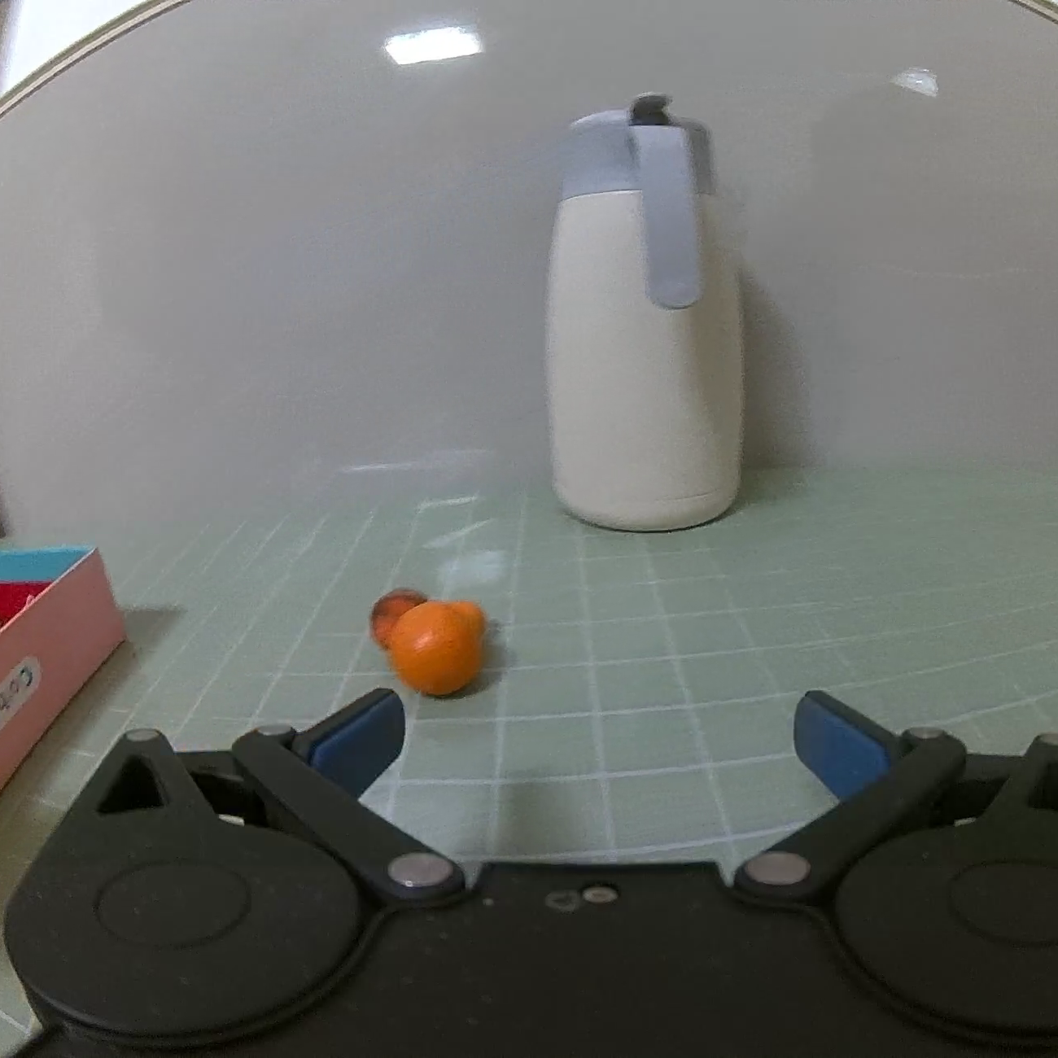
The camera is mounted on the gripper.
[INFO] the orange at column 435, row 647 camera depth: 22.8 cm
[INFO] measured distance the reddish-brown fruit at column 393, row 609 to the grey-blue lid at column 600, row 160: 27.4 cm
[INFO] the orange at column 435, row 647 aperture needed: 4.1 cm
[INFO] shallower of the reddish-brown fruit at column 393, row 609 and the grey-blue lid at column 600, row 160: The reddish-brown fruit
